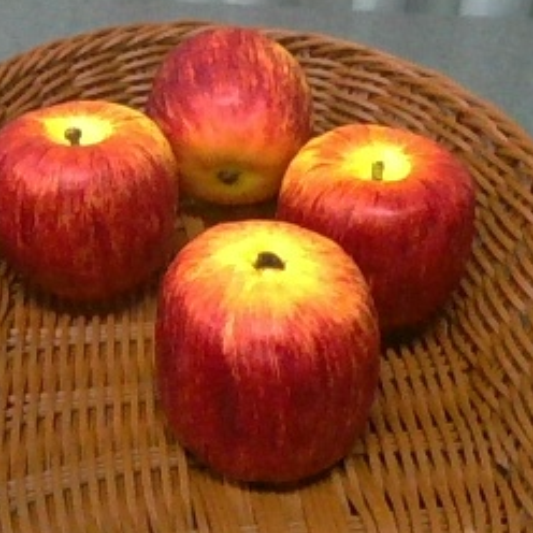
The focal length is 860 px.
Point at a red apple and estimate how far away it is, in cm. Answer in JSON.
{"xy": [383, 190], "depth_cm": 28.2}
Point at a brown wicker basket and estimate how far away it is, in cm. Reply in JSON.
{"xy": [54, 531], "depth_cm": 23.8}
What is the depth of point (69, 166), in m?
0.289
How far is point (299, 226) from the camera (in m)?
0.272
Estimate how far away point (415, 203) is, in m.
0.279
